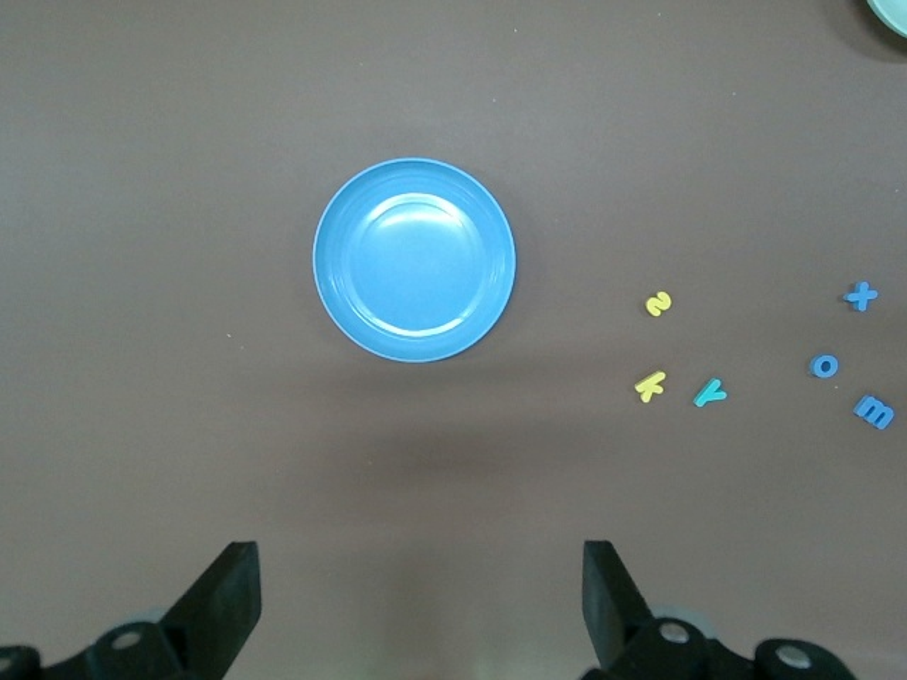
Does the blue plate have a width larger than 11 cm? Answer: Yes
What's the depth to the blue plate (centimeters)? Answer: 55.4 cm
